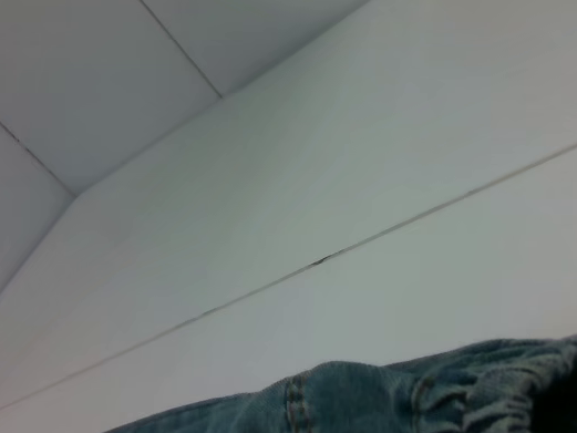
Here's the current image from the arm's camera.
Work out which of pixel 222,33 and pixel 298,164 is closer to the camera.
Pixel 298,164

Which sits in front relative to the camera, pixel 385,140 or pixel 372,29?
Pixel 385,140

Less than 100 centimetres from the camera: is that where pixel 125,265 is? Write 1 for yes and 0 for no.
1

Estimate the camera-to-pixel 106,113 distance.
Approx. 110.1 centimetres

